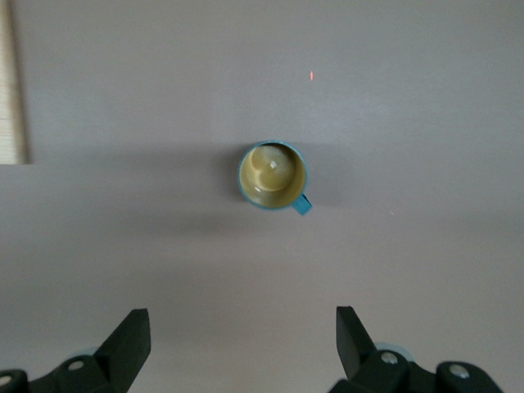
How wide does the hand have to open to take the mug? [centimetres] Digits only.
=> 9.5
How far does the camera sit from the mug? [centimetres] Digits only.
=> 46.1
